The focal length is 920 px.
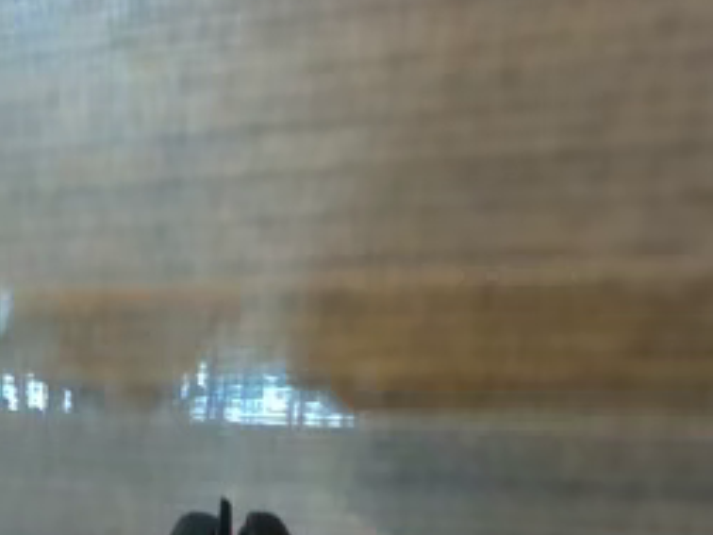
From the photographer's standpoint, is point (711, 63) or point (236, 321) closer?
point (711, 63)

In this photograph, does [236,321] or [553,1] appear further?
[236,321]

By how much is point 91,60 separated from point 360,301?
0.041 meters

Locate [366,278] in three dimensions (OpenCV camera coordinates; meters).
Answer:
(0.001, 0.001, 0.104)

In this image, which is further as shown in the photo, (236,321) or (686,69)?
(236,321)

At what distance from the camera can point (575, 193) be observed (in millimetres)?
95

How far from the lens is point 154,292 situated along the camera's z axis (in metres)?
0.110

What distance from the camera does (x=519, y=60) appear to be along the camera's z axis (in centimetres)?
9.1

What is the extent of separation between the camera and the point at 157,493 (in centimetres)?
12.2

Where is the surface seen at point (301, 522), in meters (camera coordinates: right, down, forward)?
(-0.007, 0.032, 0.119)

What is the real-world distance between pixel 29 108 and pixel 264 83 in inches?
1.15

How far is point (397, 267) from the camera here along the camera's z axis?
102 millimetres

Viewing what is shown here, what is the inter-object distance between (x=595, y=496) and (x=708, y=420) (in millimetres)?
15

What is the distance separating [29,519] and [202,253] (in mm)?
53

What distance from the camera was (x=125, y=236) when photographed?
108 mm

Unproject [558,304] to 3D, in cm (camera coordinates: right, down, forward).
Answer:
(2.1, 0.4, 10.0)

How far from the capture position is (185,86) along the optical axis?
9.9 centimetres

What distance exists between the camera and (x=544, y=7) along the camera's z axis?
0.291 ft

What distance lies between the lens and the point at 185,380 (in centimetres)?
11.4

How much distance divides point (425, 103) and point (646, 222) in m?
0.025

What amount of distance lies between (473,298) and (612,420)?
0.020 m
